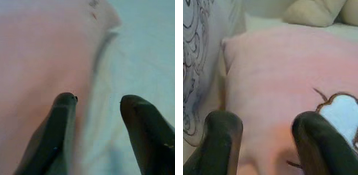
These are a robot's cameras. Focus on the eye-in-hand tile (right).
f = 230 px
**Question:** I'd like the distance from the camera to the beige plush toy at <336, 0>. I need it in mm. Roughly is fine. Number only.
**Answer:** 1049

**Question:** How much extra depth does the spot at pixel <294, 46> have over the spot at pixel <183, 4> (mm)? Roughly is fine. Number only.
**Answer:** 92

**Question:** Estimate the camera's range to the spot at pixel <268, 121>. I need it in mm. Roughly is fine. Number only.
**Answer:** 153

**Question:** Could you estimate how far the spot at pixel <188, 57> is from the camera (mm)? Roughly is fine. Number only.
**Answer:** 182

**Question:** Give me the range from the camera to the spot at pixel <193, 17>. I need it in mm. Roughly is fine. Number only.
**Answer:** 204

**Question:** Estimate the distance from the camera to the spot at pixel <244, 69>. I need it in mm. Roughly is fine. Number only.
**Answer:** 250

